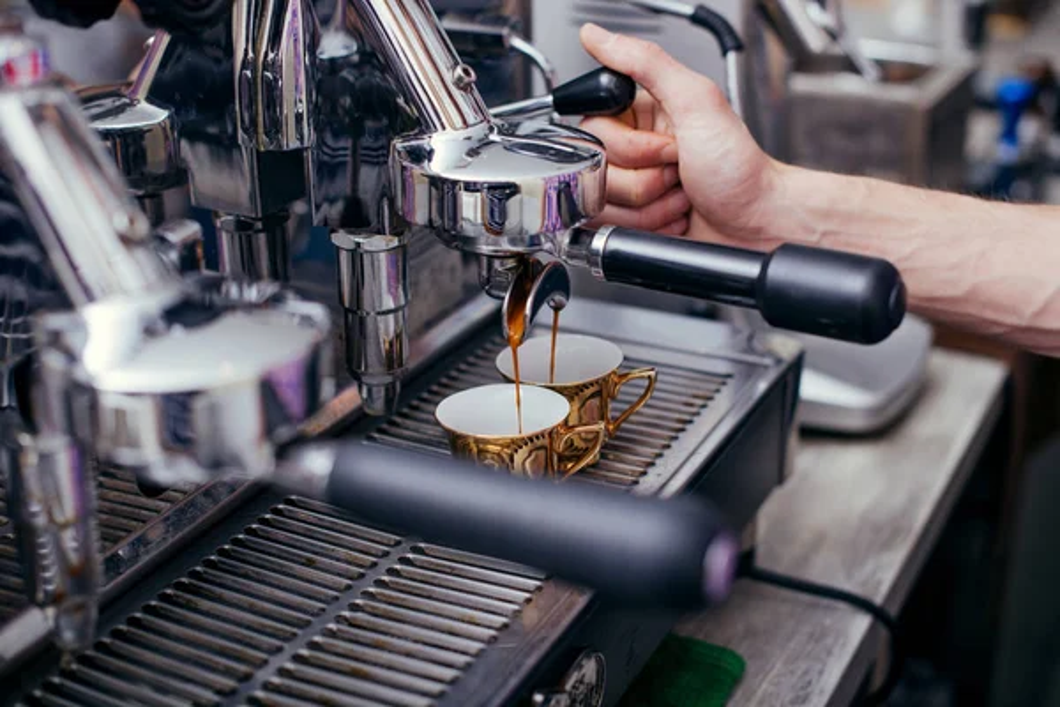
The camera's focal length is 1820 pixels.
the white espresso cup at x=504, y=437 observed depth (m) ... 0.802
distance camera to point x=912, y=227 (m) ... 1.021
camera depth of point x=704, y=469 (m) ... 0.853
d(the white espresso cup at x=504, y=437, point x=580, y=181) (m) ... 0.142
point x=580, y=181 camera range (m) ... 0.711
